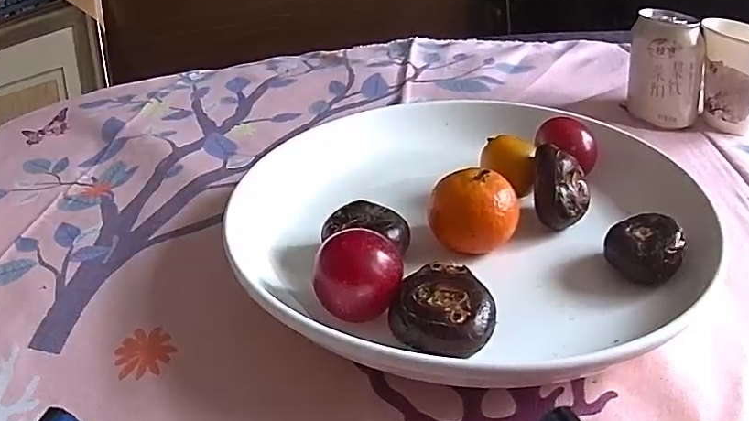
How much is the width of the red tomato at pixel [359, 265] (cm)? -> roughly 3.5 centimetres
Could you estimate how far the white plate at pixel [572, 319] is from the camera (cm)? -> 22.5 centimetres from the camera.
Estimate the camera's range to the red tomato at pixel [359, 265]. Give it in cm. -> That's 22.5 centimetres.
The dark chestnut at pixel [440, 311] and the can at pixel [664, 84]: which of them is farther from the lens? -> The can is farther.
